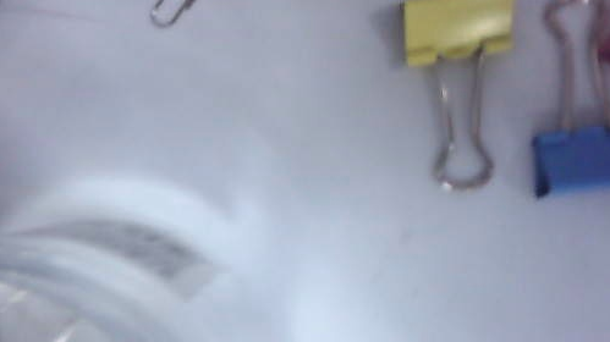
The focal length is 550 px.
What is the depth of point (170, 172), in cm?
15.6
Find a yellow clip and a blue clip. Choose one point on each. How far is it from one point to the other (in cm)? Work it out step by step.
Yellow clip: pixel (446, 23), depth ≈ 13.4 cm
Blue clip: pixel (598, 156), depth ≈ 13.5 cm
Difference in the image plane ≈ 4.9 cm
Depth difference = 13.5 - 13.4 = 0.1 cm
Distance = √(difference in the image plane² + depth difference²) = √(4.9² + 0.1²) = 4.9 cm
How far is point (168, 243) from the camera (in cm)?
15.9
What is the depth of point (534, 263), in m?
0.148
